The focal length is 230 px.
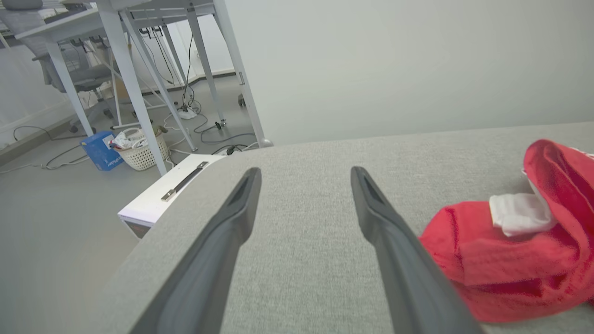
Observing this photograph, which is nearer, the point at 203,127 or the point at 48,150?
the point at 203,127

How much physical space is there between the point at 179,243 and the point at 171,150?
1225 mm

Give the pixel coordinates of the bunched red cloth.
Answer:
(511, 251)

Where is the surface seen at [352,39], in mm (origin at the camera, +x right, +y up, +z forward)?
(126, 269, 504)

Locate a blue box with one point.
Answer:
[102,150]

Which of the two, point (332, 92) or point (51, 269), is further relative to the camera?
point (51, 269)

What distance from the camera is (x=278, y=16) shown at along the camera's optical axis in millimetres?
508

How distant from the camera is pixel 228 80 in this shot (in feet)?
8.903

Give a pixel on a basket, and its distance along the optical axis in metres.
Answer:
[141,150], 1.152 metres

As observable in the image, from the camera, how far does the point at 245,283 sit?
0.208 metres

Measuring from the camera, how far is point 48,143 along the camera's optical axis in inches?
77.72

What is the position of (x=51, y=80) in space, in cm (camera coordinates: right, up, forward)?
(-189.2, 61.3, 165.1)

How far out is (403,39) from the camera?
48.2cm

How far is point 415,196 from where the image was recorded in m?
0.250

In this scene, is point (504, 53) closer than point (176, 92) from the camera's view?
Yes

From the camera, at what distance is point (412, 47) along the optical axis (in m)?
0.487

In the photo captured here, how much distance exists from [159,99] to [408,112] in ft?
8.690

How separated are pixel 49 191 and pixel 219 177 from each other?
60.85 inches

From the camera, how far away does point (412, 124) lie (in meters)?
0.585

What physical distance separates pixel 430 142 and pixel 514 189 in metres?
0.127
